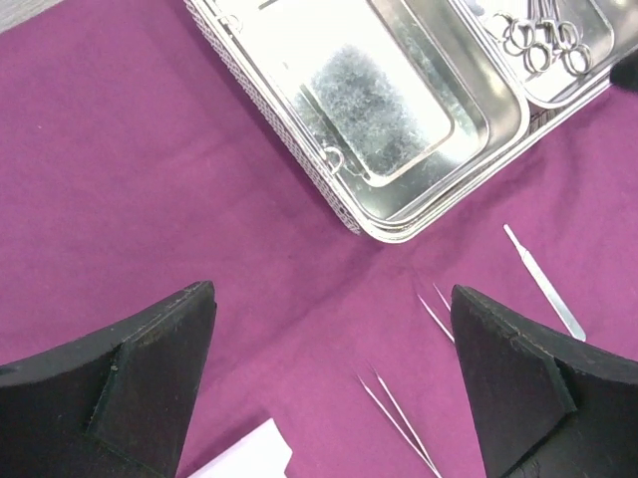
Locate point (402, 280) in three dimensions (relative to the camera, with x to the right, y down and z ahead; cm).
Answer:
(6.8, 3.4, 34.8)

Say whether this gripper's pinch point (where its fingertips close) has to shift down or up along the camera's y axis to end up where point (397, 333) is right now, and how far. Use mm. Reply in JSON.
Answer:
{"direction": "down", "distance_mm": 57}

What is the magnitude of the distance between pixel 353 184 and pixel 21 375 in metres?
0.29

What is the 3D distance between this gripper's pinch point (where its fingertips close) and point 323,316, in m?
0.19

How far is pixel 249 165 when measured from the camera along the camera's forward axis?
1.123ft

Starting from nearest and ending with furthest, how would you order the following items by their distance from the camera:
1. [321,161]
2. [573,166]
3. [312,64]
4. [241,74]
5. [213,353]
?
[321,161] < [241,74] < [213,353] < [312,64] < [573,166]

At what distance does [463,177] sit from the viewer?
0.30 metres

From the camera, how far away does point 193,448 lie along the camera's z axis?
317 mm

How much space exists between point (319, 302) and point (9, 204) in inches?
9.29

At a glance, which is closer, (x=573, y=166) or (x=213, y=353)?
(x=213, y=353)

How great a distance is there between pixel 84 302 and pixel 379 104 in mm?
273

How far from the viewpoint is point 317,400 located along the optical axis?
0.33m

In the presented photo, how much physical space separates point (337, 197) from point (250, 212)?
8.7cm

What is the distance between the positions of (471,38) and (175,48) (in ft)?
0.76

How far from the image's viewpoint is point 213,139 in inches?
13.40

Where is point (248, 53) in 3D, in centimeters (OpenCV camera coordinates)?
(-4.5, -12.1, 28.2)

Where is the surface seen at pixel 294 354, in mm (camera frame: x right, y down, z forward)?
(-18, 89, 333)

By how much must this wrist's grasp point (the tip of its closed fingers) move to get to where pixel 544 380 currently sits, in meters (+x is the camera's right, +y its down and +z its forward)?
(0.039, 0.008, -0.069)

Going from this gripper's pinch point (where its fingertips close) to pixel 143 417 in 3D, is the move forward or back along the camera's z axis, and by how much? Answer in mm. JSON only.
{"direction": "back", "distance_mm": 53}

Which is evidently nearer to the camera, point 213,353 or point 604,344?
point 213,353

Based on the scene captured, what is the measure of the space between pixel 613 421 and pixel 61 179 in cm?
35.8

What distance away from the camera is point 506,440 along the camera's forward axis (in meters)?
0.10

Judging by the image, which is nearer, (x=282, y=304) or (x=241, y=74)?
(x=241, y=74)

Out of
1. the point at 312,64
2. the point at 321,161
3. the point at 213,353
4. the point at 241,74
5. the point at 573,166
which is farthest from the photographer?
the point at 573,166

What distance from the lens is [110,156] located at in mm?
329

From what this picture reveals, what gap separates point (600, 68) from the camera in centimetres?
37.9

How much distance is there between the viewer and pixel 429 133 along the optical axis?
359 millimetres
